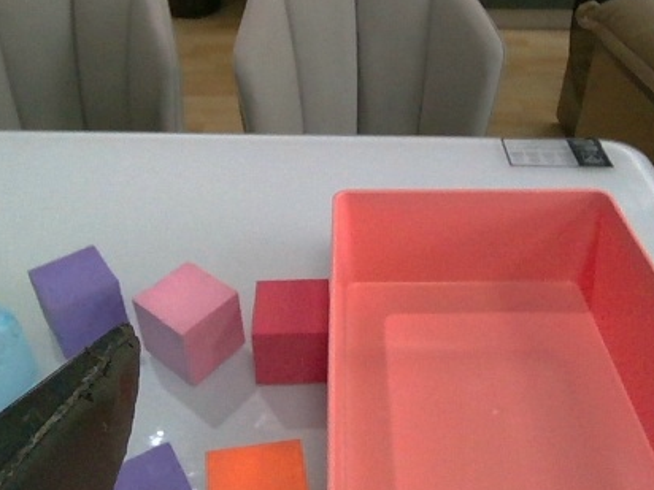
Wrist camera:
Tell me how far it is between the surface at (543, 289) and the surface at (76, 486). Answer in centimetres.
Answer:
I'd say 58.3 centimetres.
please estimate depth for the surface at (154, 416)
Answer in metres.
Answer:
Its depth is about 0.510 metres.
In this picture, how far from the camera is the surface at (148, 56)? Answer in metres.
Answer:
Close to 1.098 metres.
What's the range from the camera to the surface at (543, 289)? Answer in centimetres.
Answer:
61.3 centimetres or so.
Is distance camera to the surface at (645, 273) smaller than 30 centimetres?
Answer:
no
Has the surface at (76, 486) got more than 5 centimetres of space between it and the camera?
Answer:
yes
